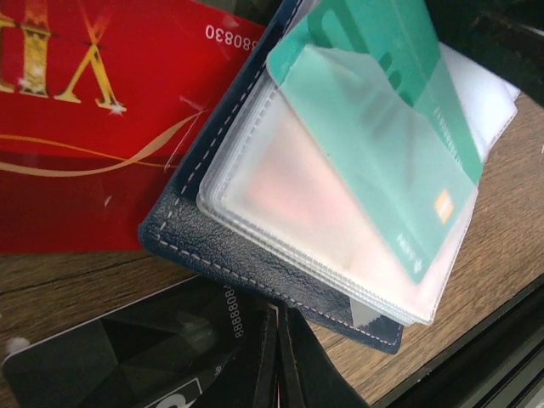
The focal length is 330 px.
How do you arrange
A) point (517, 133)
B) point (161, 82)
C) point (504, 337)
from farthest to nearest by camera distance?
1. point (504, 337)
2. point (517, 133)
3. point (161, 82)

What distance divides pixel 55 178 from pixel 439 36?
0.104 meters

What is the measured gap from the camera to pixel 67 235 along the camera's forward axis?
66mm

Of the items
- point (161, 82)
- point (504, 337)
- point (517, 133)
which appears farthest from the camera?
point (504, 337)

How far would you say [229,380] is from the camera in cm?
5.7

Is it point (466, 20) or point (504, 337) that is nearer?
point (466, 20)

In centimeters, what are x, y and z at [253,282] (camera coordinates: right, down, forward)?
(-0.5, 1.9, 8.3)

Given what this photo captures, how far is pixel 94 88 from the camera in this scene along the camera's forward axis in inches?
2.48

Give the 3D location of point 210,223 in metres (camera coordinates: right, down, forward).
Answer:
(-0.015, 0.004, 0.075)

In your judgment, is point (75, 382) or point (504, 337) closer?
point (75, 382)

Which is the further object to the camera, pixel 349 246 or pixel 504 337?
pixel 504 337

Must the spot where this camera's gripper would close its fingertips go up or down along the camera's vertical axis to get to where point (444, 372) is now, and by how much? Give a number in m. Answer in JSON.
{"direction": "down", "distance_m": 0.054}

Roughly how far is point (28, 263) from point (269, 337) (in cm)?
5.1

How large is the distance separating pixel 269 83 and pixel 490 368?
21.9 centimetres

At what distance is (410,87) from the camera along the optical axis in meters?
0.089

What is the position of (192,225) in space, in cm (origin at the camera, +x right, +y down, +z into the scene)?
(-1.8, 0.4, 7.3)

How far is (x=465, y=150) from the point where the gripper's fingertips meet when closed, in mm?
81

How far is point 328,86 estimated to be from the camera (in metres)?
0.073

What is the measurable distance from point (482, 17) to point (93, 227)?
0.106 meters

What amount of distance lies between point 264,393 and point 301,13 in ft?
0.249

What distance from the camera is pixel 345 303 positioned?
10.0 centimetres

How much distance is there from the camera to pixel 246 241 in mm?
80

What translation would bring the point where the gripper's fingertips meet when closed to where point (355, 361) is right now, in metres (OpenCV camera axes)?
(0.030, 0.024, 0.030)

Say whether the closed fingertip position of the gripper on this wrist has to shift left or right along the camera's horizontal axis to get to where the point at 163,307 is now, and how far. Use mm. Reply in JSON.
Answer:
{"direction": "left", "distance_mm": 28}

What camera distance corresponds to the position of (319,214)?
0.078 meters

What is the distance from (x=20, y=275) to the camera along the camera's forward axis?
6.3cm
